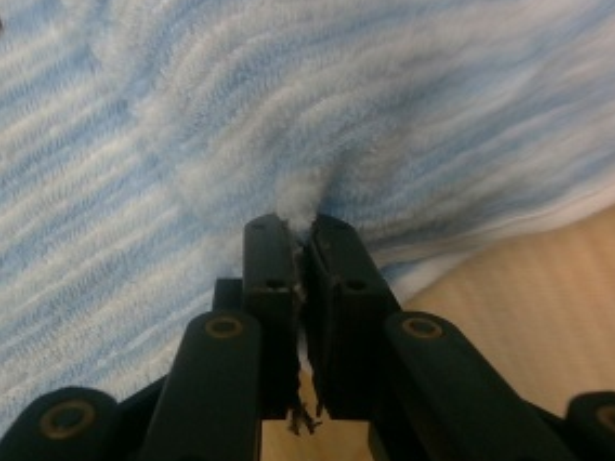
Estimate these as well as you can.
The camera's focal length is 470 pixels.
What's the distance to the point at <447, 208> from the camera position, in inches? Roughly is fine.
About 4 in from the camera.
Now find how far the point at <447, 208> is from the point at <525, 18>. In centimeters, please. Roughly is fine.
I'd say 4 cm.
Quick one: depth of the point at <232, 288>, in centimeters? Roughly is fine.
I'd say 9 cm.
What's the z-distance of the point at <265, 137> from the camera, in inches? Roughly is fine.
Approximately 4 in.
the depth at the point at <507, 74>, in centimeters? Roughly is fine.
Close to 11 cm.
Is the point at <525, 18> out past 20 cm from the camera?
No
